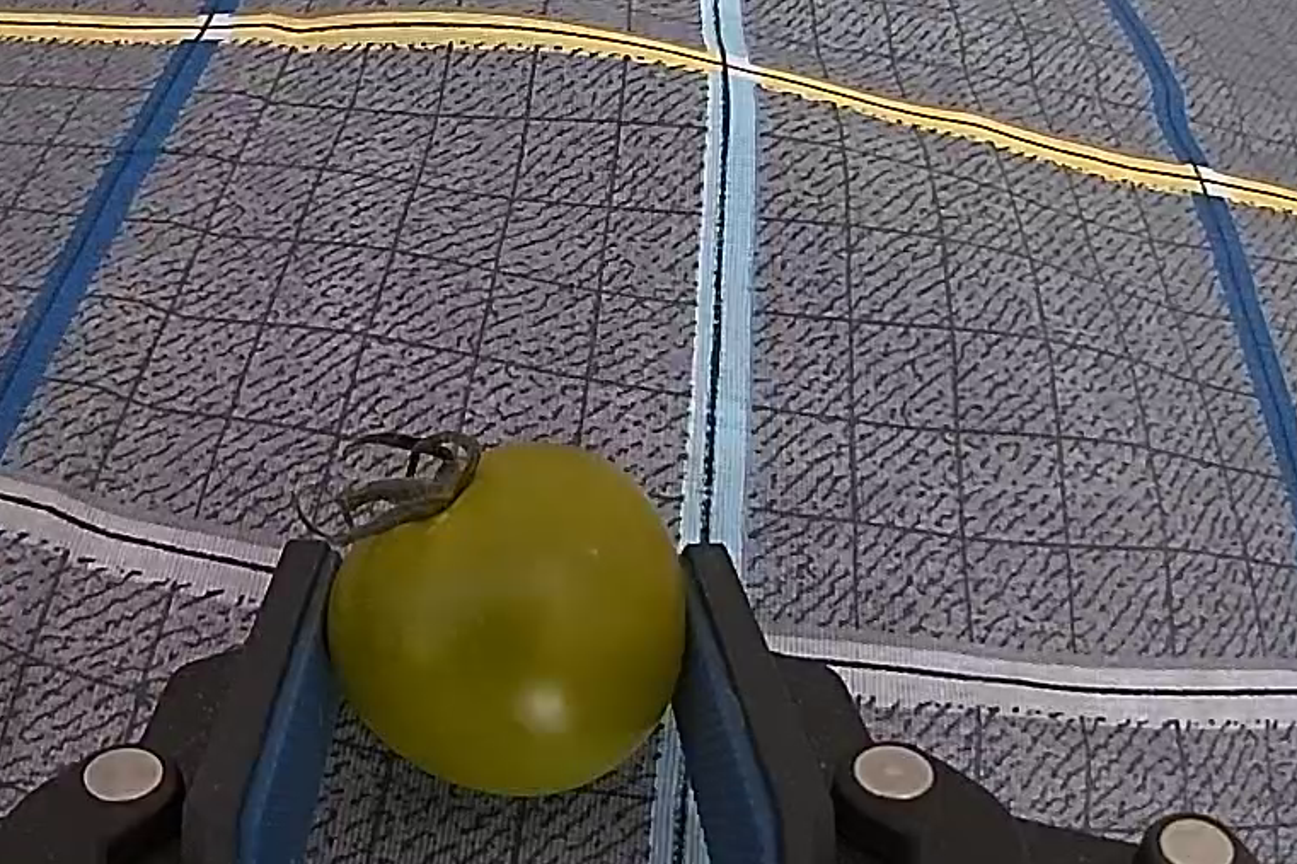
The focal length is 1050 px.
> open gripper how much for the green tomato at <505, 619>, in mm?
36 mm
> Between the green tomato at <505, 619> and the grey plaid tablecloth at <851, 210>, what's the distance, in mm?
106 mm
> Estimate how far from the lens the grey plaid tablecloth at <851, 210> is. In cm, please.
17.0 cm
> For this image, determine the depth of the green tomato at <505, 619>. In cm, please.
9.5 cm
